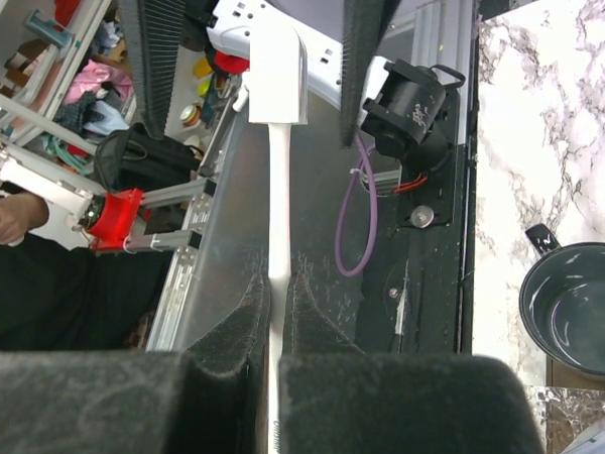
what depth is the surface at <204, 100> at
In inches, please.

Approximately 94.5 inches.

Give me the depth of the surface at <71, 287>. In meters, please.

Estimated at 0.981 meters.

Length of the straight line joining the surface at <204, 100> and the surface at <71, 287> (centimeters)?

Somewhere around 169.2 centimeters.

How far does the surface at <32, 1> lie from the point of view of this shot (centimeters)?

188.5 centimeters.

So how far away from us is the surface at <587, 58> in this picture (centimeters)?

44.4 centimeters from the camera.

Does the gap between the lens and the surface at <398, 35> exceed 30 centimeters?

yes

